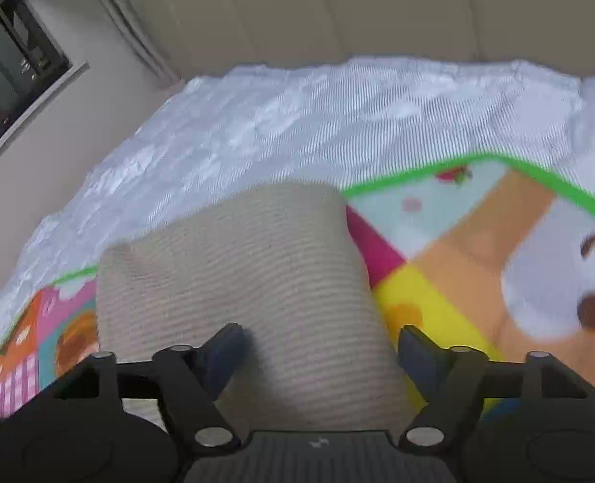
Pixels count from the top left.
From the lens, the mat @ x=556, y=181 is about 0.177 m away.
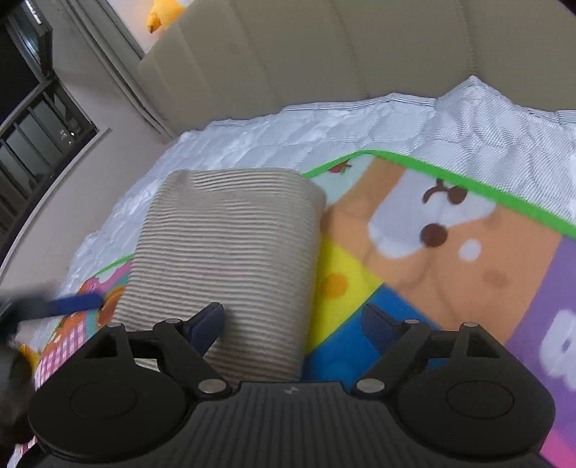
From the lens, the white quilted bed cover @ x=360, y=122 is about 0.337 m away.
